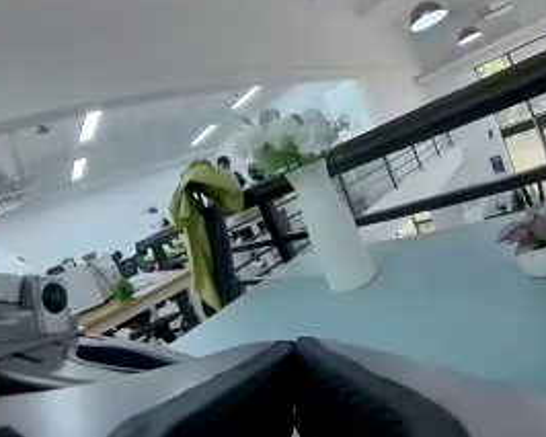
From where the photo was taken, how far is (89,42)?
2.310m

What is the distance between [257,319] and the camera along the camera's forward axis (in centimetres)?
60.0

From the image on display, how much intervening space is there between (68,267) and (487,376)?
6.249ft

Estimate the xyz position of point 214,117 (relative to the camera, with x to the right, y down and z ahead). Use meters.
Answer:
(-1.058, -1.765, 5.288)

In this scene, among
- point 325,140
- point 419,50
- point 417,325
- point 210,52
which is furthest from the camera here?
point 419,50

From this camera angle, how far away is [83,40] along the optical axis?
89.79 inches

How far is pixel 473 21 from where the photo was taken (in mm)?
4302

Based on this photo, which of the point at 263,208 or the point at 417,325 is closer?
the point at 417,325

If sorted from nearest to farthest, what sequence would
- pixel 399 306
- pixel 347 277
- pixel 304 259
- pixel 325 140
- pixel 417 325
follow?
pixel 417 325 < pixel 399 306 < pixel 325 140 < pixel 347 277 < pixel 304 259

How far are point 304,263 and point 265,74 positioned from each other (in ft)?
10.466

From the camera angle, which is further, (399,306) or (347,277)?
(347,277)

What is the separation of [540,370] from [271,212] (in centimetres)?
103.6

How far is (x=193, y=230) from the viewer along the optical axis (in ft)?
3.663

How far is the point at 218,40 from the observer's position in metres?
3.095

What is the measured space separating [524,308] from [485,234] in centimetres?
24.1

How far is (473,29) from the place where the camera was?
4.347 meters

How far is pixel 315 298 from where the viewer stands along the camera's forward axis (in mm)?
575

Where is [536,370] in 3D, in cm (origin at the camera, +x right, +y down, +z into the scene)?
(21.3, 13.3, 19.5)

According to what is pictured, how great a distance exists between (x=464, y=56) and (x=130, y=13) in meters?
5.647

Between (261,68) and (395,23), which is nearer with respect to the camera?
(261,68)

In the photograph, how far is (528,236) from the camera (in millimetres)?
286

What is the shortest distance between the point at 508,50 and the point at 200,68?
5489mm

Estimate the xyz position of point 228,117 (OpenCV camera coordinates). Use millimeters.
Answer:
(-818, -1803, 5403)
